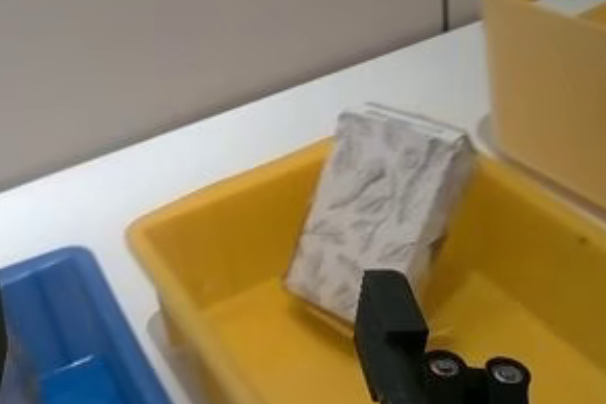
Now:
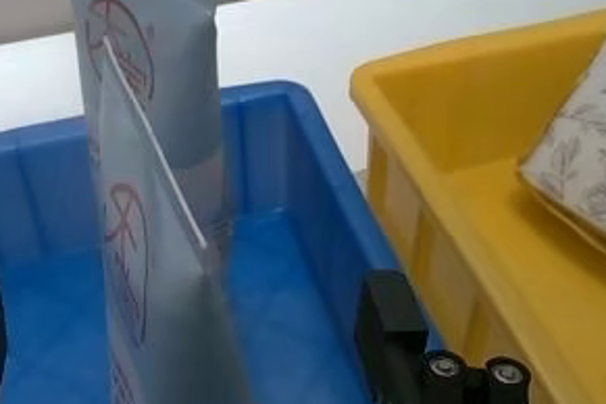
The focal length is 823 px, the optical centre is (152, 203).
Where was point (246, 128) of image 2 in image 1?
[46, 292]
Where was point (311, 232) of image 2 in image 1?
[117, 371]
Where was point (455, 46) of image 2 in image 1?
[209, 191]
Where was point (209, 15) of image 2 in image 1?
out of view
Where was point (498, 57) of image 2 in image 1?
[246, 193]
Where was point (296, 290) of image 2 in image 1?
out of view
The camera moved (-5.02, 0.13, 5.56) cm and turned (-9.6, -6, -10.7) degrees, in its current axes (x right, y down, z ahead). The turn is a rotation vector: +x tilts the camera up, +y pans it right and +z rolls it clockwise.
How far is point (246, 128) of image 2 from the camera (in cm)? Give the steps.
In image 1: (46, 292)
Lens distortion: small
With the camera's turn undone = (46, 292) rotated by (9.6, 6, 10.7) degrees = (131, 141)
Disparity in x = 131 - 246 = -115 px
Pixels from centre = 131 - 152 = -21 px
Depth = (focal length * move right - pixels from centre * move ahead) / disparity = (823 * (-5.02) - (-21) * 5.56) / (-115) = (-4131.46 - (-116.76)) / (-115) = -4014.7 / (-115) = 34.9 cm
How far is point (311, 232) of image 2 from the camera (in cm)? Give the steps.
In image 1: (117, 371)
Lens distortion: small
With the camera's turn undone = (117, 371) rotated by (9.6, 6, 10.7) degrees = (186, 230)
Disparity in x = 186 - 311 = -125 px
Pixels from centre = 186 - 152 = 34 px
Depth = (focal length * move right - pixels from centre * move ahead) / disparity = (823 * (-5.02) - 34 * 5.56) / (-125) = (-4131.46 - 189.04) / (-125) = -4320.5 / (-125) = 34.6 cm
